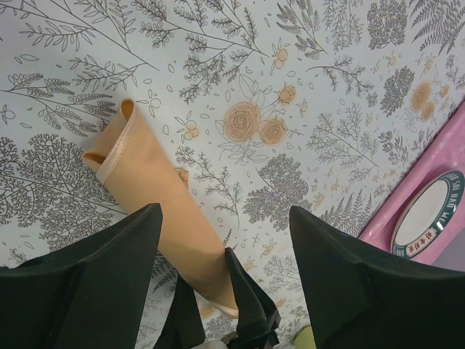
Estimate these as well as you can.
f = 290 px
Is the triangular peach-orange cloth napkin at column 133, row 183 within a radius of 20 centimeters around the gripper fingertips?
Yes

